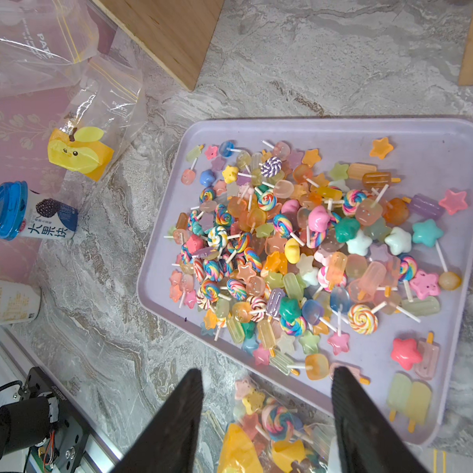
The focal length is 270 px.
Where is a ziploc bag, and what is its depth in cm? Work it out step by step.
Position in the image: (101, 122)
Edge pixels: (75, 171), (130, 66)
Apparent span = sqrt((130 - 75)**2 + (171 - 66)**2) = 119 px
Real span ~ 19.4 cm
Distance = focal length * real span / apparent span = 270 * 19.4 / 119 = 44.0 cm
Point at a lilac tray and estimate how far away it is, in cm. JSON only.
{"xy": [440, 156], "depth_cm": 24.8}
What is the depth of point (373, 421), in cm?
7.0
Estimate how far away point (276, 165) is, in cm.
31.1
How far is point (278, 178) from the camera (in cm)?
31.1
